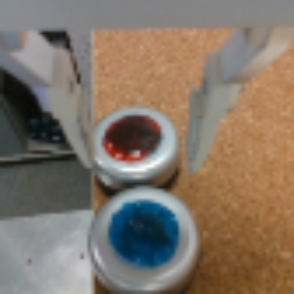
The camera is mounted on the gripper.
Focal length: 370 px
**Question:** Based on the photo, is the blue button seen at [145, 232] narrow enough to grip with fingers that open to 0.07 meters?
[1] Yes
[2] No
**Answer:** [1]

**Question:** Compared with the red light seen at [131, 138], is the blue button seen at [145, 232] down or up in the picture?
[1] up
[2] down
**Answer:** [2]

